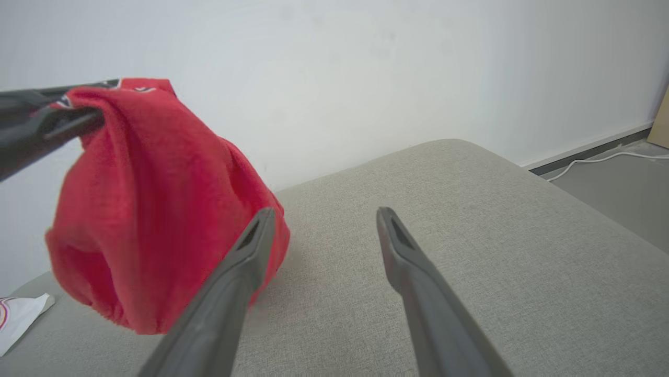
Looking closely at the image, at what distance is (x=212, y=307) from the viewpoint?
63mm

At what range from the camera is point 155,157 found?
0.382ft

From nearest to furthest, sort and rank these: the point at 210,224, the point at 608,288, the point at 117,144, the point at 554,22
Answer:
the point at 117,144
the point at 210,224
the point at 608,288
the point at 554,22

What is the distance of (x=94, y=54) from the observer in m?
0.481

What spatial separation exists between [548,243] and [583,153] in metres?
0.819

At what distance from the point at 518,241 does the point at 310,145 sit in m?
0.479

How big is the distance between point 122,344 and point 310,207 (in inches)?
11.60

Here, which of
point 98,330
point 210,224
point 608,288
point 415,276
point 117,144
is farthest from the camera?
point 98,330

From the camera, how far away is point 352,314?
0.845ft

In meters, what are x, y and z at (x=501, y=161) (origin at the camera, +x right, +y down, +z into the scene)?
(0.284, -0.043, 0.423)

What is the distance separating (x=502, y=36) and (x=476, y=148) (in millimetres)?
334

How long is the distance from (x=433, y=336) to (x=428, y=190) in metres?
0.349

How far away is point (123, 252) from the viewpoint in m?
0.121

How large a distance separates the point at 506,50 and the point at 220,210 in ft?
2.487

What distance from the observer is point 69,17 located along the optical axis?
446mm

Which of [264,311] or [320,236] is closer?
[264,311]

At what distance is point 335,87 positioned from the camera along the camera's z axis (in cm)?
58.8

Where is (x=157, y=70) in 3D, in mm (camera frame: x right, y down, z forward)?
(-359, -238, 513)

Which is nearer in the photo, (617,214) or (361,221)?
(361,221)

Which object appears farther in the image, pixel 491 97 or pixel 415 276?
pixel 491 97

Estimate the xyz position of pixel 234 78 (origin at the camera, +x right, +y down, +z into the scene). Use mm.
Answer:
(-209, -232, 544)

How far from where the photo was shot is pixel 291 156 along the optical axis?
65.2 cm

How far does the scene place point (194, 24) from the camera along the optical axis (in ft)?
1.600
